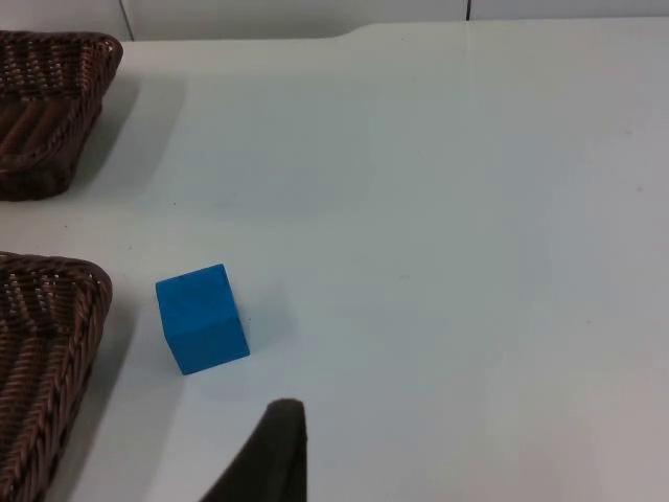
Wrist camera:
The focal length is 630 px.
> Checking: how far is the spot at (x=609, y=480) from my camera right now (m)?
around 0.379 m
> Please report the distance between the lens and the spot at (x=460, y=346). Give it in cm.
around 44.5 cm
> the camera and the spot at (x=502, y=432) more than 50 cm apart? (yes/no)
no
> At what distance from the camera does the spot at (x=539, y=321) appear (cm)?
around 45.4 cm
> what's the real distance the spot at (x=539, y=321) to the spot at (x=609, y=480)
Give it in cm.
around 11.6 cm
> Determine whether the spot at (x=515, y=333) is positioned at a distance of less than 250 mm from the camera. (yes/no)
no
